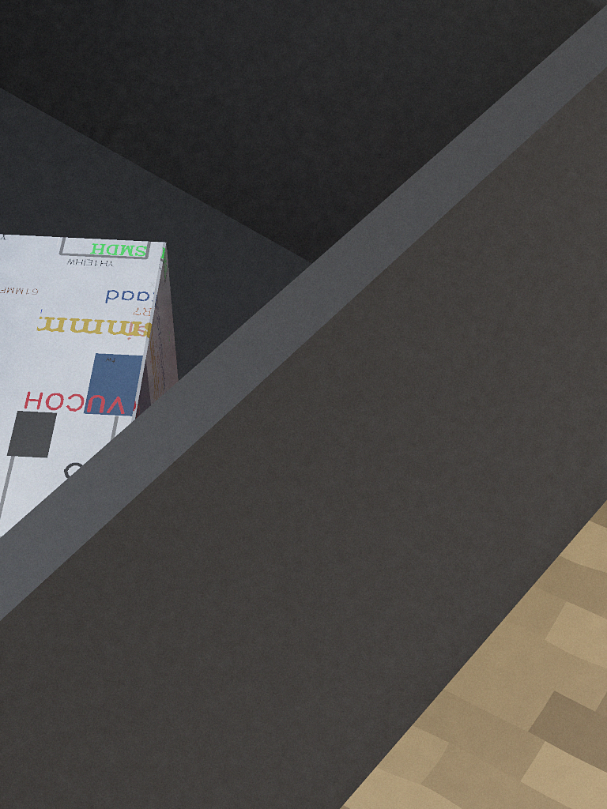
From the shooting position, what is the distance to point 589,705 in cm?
53.0

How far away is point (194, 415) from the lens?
1.048 ft

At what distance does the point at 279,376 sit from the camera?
33.0 cm

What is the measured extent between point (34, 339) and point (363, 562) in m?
0.14

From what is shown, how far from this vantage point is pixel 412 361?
381 mm

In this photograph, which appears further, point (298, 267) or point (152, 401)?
point (298, 267)

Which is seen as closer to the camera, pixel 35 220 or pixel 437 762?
pixel 437 762

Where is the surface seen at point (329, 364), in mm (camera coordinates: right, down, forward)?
(5, -8, 346)

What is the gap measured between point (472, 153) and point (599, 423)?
7.09 inches

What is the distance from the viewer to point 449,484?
1.452 feet

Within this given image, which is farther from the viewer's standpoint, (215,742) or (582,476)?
(582,476)

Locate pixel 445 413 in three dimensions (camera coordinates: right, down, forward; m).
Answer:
(0.035, 0.002, 0.414)

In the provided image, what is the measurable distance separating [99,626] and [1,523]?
143 millimetres

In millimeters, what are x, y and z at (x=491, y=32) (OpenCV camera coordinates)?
(58, -114, 518)

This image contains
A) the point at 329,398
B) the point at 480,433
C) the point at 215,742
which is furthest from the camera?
the point at 480,433

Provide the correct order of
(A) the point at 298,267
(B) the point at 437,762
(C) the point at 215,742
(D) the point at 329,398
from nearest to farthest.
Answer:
(D) the point at 329,398 < (C) the point at 215,742 < (B) the point at 437,762 < (A) the point at 298,267

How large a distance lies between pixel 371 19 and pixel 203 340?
14.2cm

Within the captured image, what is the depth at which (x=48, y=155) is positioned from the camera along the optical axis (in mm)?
696

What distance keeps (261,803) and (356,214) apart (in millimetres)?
246

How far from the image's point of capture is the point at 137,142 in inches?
26.85

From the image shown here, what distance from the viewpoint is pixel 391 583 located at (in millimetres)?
444

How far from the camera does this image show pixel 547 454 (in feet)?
1.64

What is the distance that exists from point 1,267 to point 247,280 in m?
0.15
